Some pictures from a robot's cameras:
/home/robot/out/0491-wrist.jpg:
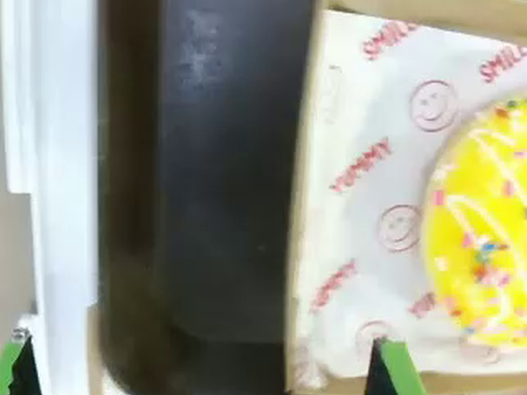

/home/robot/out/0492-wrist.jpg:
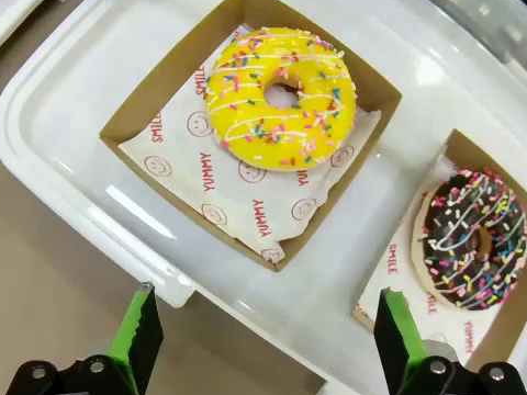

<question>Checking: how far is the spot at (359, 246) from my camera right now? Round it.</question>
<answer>Maybe 25 centimetres.</answer>
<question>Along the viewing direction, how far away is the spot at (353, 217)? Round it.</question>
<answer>About 26 centimetres from the camera.</answer>
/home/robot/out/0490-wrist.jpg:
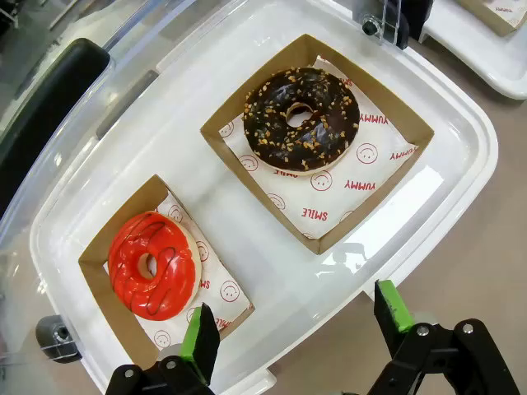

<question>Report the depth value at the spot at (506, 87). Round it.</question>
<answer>It's roughly 20 centimetres from the lens.</answer>
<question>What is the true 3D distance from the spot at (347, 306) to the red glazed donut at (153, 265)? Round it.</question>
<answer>approx 17 centimetres</answer>
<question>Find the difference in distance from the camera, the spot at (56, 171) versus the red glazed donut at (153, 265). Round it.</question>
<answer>The spot at (56, 171) is farther by 4 centimetres.</answer>
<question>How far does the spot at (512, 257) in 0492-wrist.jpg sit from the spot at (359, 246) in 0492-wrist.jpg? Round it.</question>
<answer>It comes to 11 centimetres.</answer>
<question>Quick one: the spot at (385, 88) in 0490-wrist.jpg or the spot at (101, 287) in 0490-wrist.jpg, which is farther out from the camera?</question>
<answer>The spot at (101, 287) in 0490-wrist.jpg is further away.</answer>
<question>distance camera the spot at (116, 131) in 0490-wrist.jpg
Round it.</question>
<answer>Looks like 29 centimetres.</answer>
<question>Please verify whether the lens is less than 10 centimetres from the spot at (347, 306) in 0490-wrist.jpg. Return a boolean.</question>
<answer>False</answer>
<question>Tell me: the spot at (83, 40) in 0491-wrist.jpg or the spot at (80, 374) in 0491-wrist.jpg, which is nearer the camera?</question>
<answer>That would be the spot at (83, 40) in 0491-wrist.jpg.</answer>
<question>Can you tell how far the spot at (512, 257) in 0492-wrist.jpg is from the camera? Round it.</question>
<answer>23 centimetres or so.</answer>
